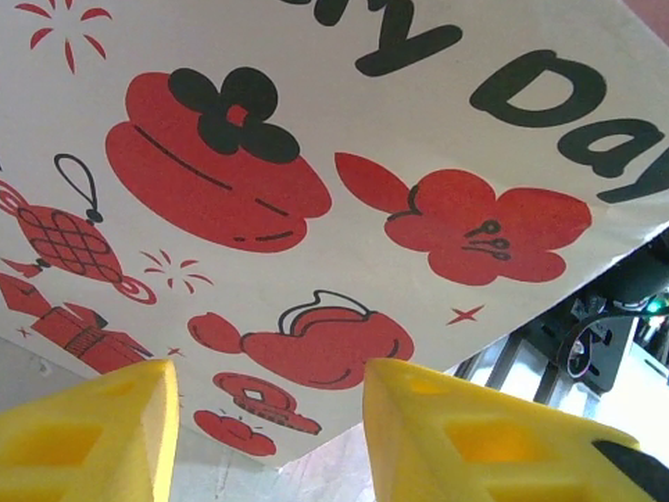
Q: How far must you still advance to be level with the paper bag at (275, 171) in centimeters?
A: roughly 4.1 centimetres
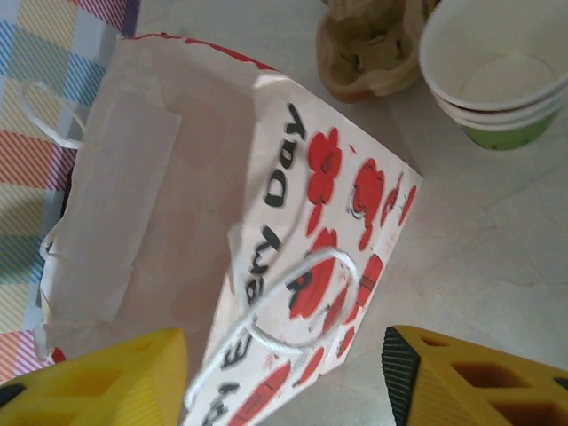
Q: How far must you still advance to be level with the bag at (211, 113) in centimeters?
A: roughly 8.9 centimetres
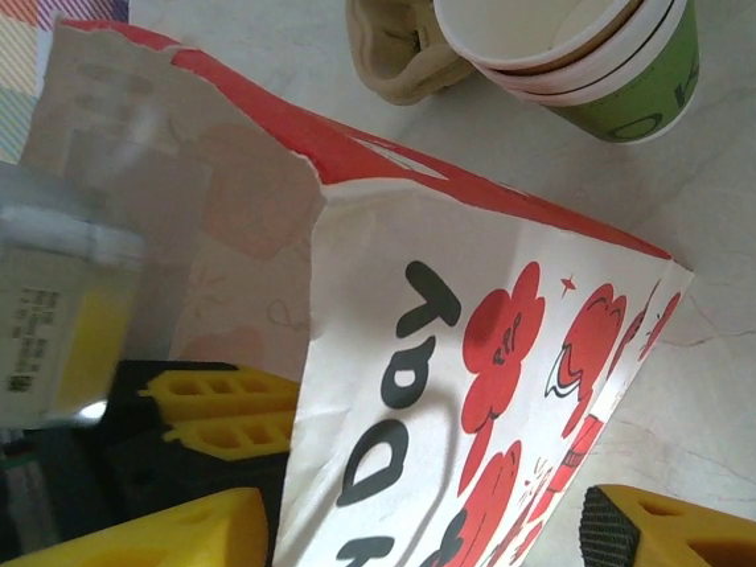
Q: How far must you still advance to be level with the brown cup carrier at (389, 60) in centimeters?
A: roughly 32.3 centimetres
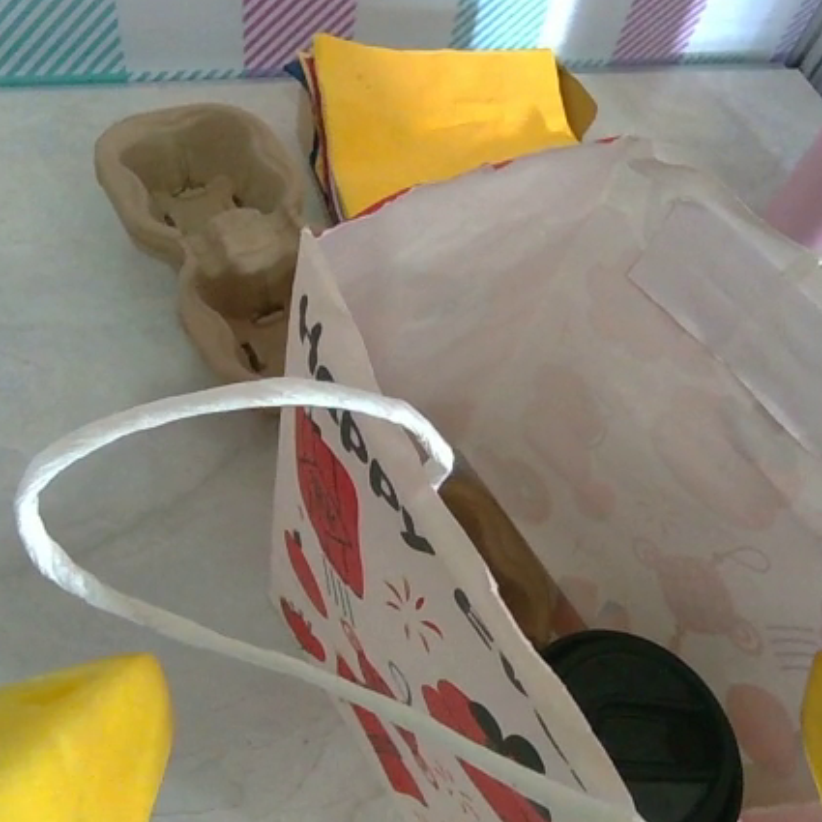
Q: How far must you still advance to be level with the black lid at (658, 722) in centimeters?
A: roughly 12.6 centimetres
